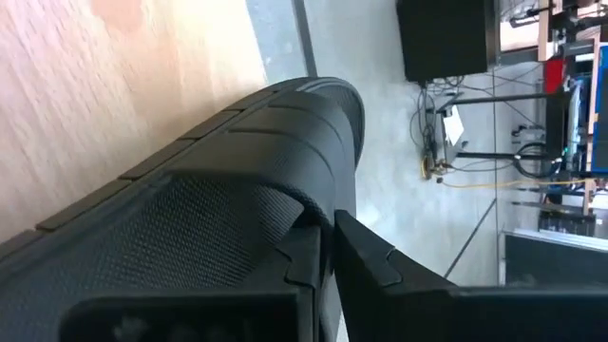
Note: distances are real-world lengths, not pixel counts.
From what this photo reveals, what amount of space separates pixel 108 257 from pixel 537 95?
2.975 m

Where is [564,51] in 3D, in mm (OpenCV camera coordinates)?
(1893, -844, 2210)

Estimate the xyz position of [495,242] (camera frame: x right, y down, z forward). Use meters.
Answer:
(2.792, 1.066, 4.438)

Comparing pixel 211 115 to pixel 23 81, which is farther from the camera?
pixel 211 115

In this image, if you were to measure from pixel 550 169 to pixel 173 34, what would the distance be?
109.52 inches

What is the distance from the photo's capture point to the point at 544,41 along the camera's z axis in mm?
2005

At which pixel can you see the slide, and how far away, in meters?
(306,217), 0.096 meters

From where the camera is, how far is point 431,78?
223.2 cm

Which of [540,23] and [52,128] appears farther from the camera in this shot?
[540,23]

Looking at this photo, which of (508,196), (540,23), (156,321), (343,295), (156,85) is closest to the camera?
(156,321)

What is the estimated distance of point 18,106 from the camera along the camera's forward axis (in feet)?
0.367

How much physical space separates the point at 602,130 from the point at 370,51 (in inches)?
66.89

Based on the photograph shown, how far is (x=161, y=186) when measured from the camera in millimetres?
114

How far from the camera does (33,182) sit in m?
0.116

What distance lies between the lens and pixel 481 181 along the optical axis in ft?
12.323

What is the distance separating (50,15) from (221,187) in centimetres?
9.1

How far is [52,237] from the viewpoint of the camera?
10.0cm

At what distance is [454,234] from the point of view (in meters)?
3.325
